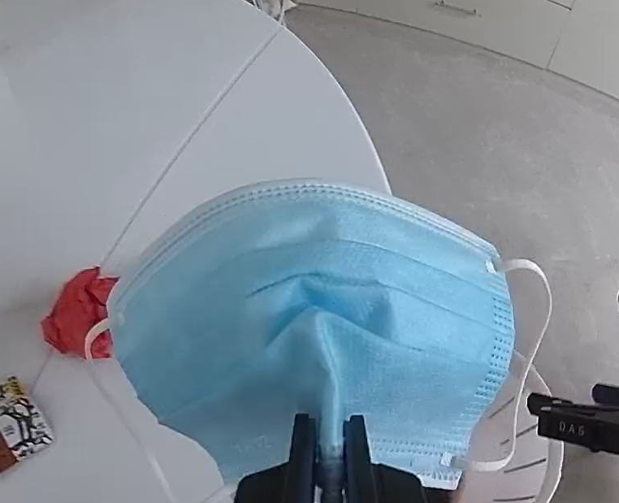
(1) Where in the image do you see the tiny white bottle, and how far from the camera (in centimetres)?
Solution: I can't tell, because I don't see any tiny white bottle.
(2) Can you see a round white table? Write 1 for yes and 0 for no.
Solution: 1
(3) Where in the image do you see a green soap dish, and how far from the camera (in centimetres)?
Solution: I can't spot any green soap dish.
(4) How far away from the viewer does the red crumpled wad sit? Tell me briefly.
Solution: 27.0 centimeters from the camera.
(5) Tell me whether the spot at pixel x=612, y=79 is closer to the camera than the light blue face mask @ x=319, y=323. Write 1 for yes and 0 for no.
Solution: 0
